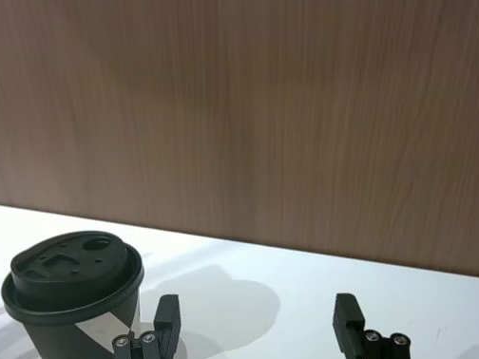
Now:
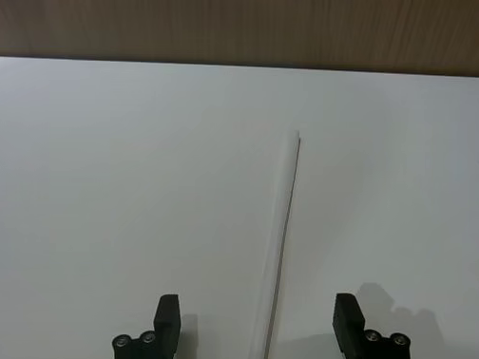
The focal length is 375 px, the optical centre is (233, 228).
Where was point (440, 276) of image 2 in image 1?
out of view
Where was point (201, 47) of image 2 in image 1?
[376, 245]
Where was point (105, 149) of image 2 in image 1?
[308, 336]
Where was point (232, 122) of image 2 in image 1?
[417, 322]
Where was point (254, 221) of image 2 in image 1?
out of view
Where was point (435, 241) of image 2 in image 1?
out of view
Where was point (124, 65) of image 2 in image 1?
[306, 252]
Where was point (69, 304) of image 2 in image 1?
out of view
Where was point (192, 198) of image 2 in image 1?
out of view
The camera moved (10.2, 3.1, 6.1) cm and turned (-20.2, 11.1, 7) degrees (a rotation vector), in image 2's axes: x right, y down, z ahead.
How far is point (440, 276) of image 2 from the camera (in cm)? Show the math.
Same point in image 1: out of view, so can't triangulate
Depth by eye ≈ 21.4 cm
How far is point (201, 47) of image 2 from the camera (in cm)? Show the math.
Same point in image 1: (376, 245)
Lens distortion: small
Corrected for the turn = (376, 245) rotated by (20.2, -11.1, -7) degrees = (295, 98)
Parallax in x = 295 - 201 = 94 px
Pixels from centre = 295 - 233 = 62 px
Depth = (focal length · move right - pixels from centre · move ahead) / parallax = (375 · 10.2 - 62 · 6.1) / 94 = (3825 - 378.2) / 94 = 3446.8 / 94 = 36.7 cm
